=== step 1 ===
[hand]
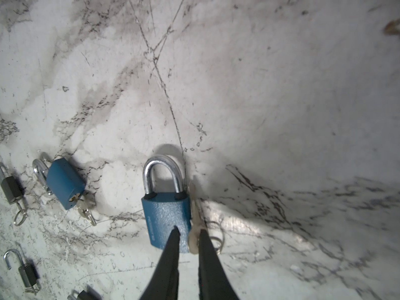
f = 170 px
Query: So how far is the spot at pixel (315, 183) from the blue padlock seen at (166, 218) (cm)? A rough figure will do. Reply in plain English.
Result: Just about 9 cm.
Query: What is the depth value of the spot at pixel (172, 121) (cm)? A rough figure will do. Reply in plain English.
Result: About 11 cm from the camera.
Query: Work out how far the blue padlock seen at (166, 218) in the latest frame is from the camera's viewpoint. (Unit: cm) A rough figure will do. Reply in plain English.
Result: Roughly 11 cm.
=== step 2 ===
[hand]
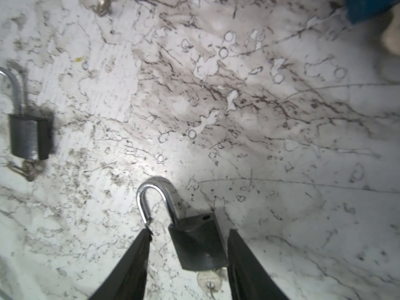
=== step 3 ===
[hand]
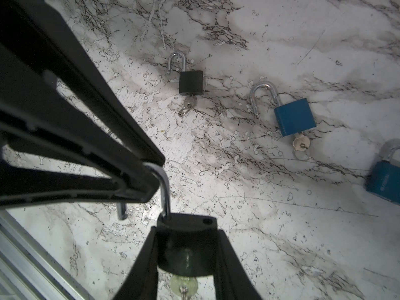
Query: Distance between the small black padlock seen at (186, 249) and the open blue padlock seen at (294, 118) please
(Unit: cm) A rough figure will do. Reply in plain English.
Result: They're about 19 cm apart.
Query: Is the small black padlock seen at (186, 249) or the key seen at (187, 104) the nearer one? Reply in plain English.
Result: It looks like the small black padlock is nearer.
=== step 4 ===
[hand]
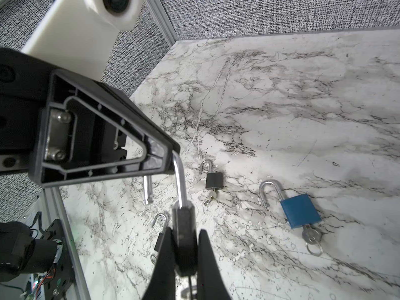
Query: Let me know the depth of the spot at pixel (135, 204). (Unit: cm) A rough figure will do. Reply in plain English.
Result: 38 cm from the camera.
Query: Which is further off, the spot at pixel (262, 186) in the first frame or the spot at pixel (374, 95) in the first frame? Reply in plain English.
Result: My answer is the spot at pixel (262, 186) in the first frame.
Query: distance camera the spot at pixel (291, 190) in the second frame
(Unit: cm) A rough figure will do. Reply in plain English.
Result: Roughly 10 cm from the viewpoint.
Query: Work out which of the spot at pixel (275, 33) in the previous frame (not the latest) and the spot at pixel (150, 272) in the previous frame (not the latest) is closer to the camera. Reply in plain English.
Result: Should be the spot at pixel (150, 272) in the previous frame (not the latest).
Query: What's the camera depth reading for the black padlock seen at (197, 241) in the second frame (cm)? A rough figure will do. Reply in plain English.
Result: About 10 cm.
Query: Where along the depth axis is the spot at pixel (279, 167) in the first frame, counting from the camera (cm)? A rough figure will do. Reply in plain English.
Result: 9 cm or so.
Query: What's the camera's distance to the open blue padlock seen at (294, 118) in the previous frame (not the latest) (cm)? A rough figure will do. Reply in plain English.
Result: Estimated at 20 cm.
